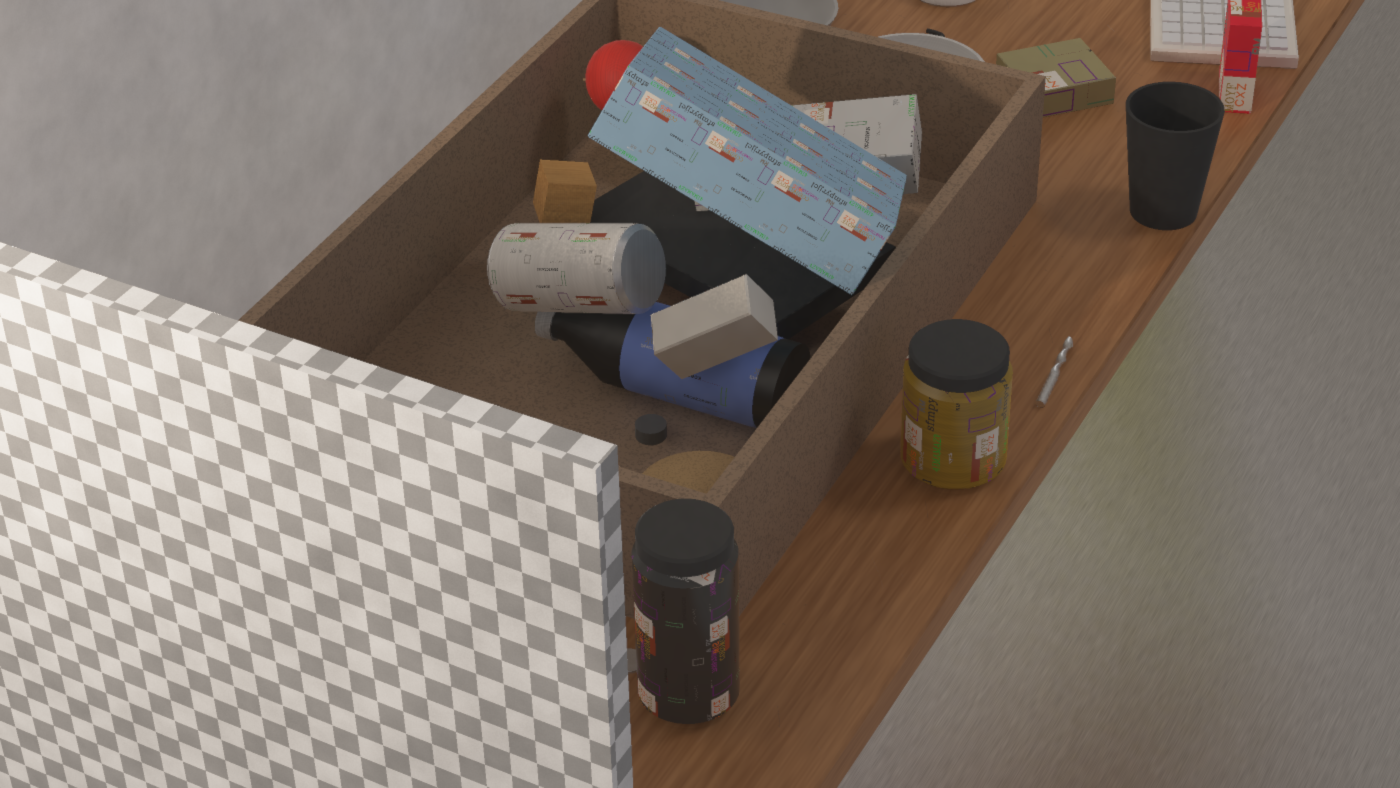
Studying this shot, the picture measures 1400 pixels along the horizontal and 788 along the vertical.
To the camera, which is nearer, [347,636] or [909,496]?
[347,636]

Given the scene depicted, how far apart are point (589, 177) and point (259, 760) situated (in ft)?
2.339

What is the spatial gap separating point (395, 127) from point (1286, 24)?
0.841m

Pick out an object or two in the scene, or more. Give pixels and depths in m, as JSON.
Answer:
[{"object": "cube", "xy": [564, 192], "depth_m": 2.019}, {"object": "box", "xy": [752, 159], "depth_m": 1.836}]

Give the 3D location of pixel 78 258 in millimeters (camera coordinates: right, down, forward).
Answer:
(-505, -110, 2104)

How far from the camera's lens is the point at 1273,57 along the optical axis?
2319mm

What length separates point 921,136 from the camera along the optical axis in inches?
81.76

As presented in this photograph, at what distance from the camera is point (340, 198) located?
7.988 ft

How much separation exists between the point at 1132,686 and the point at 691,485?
1045 millimetres

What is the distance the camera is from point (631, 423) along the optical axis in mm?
1931

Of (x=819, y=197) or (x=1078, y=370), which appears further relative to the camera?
(x=1078, y=370)

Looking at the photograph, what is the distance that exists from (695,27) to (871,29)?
247 mm

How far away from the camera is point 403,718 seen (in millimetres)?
1358

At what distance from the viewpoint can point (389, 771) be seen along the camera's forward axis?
4.566 ft

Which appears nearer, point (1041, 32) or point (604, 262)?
point (604, 262)

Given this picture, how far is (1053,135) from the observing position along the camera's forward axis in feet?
7.361

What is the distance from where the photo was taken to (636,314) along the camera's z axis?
6.310ft

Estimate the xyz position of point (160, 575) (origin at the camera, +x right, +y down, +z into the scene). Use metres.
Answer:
(-0.290, 0.098, 1.393)
